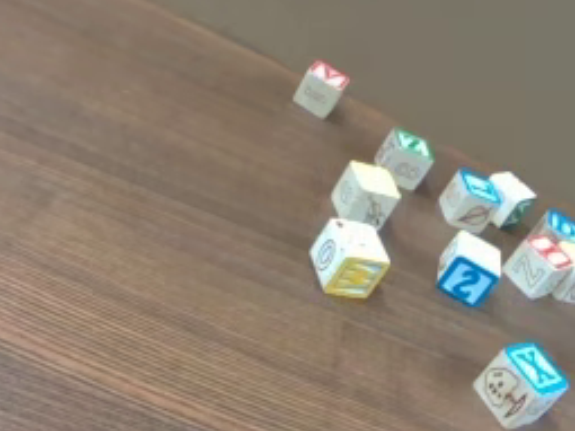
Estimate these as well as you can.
The blue-faced cube at (x=522, y=382) lies at roughly 37.3 centimeters from the camera.
The blue-faced cube at (x=522, y=382) has a width of 4.1 centimeters.
